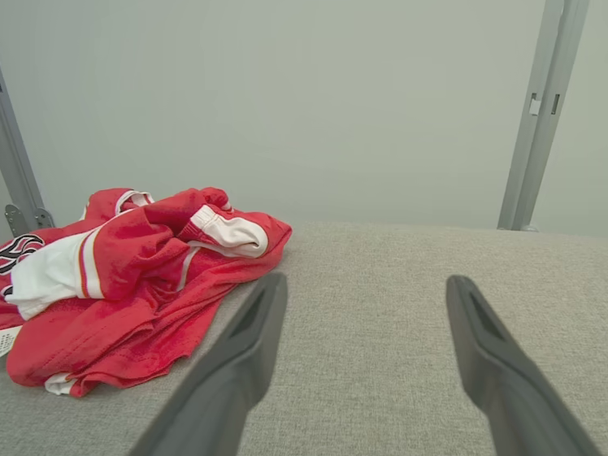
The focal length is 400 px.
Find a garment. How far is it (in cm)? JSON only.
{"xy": [118, 310], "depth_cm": 26.4}
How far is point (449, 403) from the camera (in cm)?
25.2
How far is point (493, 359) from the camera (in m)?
0.078
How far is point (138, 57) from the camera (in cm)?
69.1
